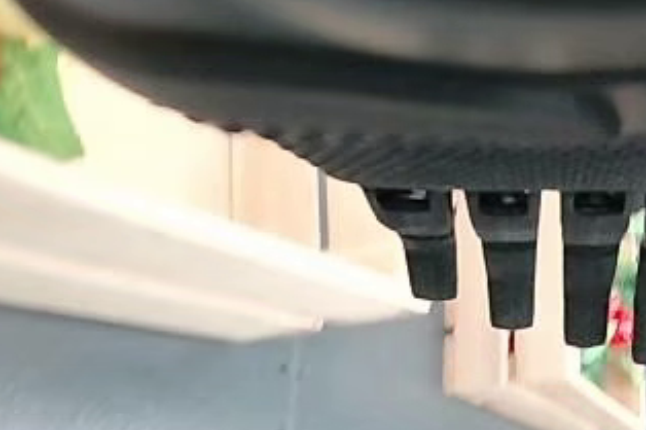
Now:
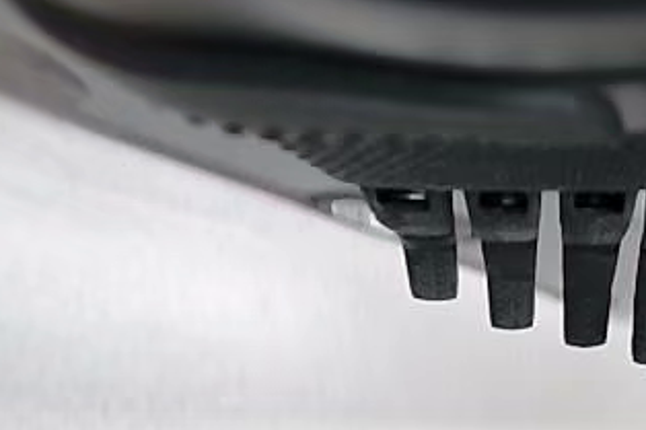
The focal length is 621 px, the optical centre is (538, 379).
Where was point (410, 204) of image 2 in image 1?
on the gripper
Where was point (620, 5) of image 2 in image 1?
on the gripper
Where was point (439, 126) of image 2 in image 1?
on the gripper
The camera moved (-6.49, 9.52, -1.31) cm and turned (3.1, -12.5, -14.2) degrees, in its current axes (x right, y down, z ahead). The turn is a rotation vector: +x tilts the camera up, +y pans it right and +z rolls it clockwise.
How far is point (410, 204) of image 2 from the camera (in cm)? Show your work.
Match in image 1: it moves with the camera, so can't triangulate
Estimated depth ≈ 11.3 cm
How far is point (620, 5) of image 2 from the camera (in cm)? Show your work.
Match in image 1: it moves with the camera, so can't triangulate
Estimated depth ≈ 4.8 cm
